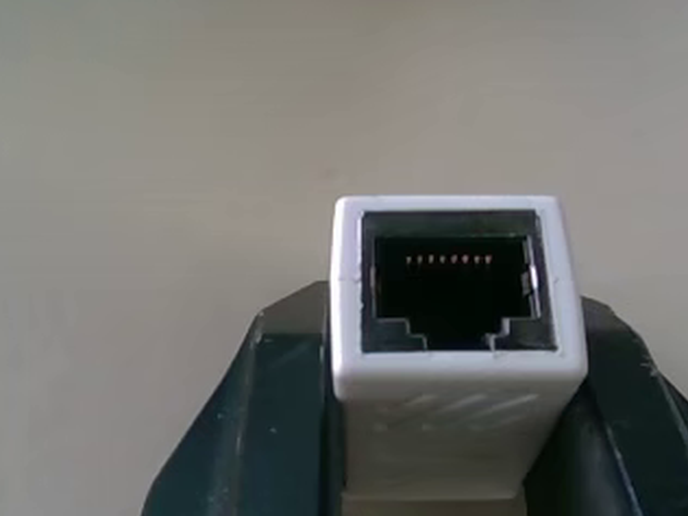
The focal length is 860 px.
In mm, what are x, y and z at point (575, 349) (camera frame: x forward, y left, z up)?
(69, -19, -7)

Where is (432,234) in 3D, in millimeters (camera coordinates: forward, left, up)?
(75, -8, 2)

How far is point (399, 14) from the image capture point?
0.426 ft

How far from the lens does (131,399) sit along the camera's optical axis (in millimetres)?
99

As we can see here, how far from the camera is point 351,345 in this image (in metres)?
0.070

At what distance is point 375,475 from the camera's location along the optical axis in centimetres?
8.2

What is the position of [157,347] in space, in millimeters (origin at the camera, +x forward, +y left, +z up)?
(102, 22, -11)

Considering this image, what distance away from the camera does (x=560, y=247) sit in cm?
7.3

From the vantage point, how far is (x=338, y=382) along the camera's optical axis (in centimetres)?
7.0

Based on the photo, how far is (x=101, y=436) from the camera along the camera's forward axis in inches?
3.81

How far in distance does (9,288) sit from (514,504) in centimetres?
6.5

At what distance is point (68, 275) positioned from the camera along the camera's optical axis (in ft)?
0.350

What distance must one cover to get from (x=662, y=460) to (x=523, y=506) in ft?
0.080

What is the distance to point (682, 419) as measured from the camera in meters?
0.069
